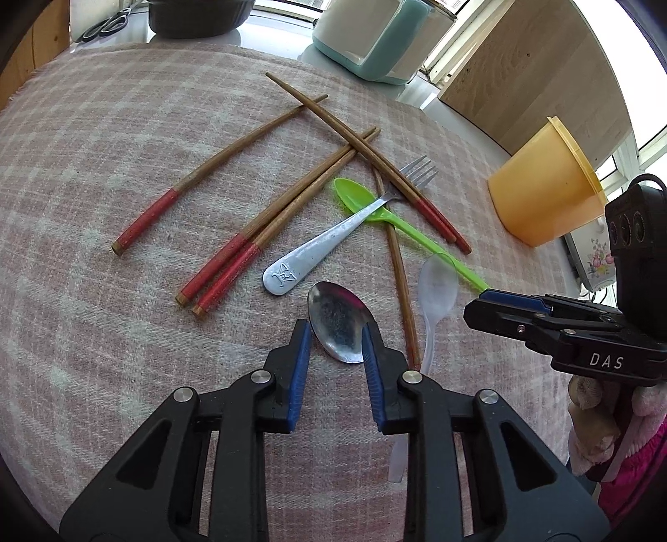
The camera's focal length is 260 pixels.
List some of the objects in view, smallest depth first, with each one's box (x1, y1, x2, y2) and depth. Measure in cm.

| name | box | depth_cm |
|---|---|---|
| wooden chopstick | [192, 128, 380, 318] | 11.3 |
| metal fork | [263, 155, 438, 295] | 13.2 |
| metal spoon | [308, 281, 374, 364] | 13.2 |
| wooden chopstick | [373, 168, 421, 371] | 15.1 |
| green plastic spoon | [334, 178, 490, 292] | 17.1 |
| clear plastic spoon | [389, 254, 459, 483] | 17.3 |

